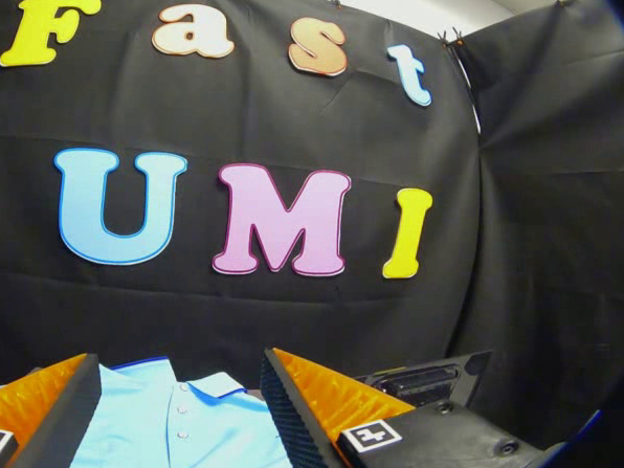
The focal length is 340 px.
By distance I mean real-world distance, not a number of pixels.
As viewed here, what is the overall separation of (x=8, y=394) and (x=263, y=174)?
2.686 ft

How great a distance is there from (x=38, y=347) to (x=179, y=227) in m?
0.533

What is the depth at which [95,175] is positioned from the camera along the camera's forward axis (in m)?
0.647

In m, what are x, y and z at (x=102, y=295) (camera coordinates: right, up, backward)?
(-0.484, -0.183, -0.679)

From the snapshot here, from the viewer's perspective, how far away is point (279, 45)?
855 mm

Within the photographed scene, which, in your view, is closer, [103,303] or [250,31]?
[103,303]

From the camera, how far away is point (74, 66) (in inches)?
23.09

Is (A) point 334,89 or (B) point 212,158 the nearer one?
(B) point 212,158

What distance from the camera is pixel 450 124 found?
1170mm

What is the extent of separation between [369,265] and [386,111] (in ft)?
1.806

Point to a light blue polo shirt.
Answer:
(186, 462)

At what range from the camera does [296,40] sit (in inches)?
34.65

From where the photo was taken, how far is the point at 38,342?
23.76 inches

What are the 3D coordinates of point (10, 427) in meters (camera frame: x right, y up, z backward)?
(-0.075, -0.071, -0.051)

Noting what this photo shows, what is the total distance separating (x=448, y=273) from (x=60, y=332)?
1.241 meters

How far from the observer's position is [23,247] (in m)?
0.574

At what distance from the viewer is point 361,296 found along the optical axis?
994mm
